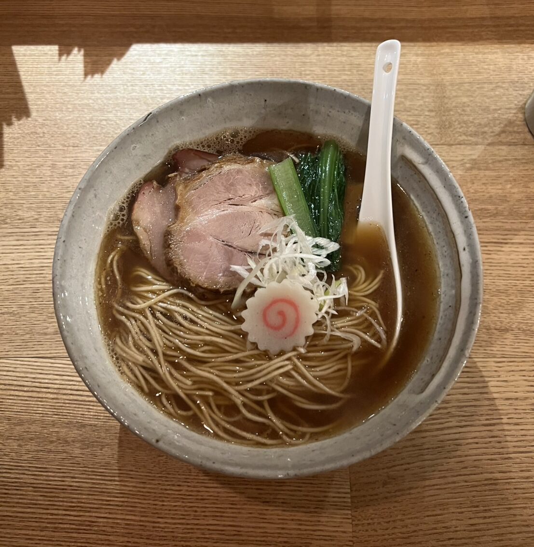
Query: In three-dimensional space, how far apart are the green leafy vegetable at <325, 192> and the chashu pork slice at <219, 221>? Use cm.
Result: 5.8
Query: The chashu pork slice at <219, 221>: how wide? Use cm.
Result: 7.4
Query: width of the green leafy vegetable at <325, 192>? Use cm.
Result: 2.1
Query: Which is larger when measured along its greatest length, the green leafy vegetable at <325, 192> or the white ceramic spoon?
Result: white ceramic spoon
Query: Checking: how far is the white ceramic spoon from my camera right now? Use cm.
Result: 29.8
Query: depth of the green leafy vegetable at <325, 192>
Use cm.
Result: 30.5
